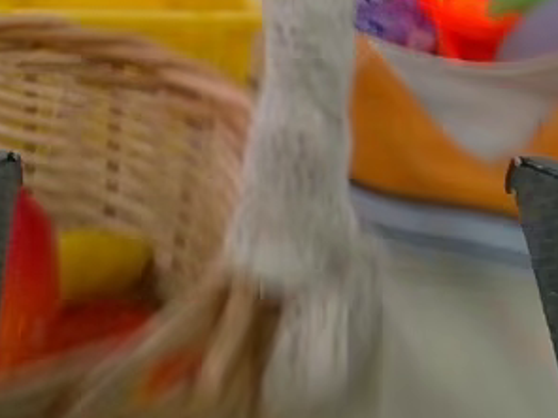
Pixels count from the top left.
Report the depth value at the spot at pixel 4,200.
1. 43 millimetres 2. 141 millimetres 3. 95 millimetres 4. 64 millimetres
3. 95 millimetres
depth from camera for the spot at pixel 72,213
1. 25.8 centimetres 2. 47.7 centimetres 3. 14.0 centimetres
1. 25.8 centimetres
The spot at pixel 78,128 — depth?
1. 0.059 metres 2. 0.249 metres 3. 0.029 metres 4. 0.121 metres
2. 0.249 metres
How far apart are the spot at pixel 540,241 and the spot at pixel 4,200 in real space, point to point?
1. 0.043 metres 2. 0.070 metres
2. 0.070 metres
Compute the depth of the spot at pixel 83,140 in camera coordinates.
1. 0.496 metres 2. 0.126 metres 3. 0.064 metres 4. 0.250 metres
4. 0.250 metres
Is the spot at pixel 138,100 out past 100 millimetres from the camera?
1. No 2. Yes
2. Yes
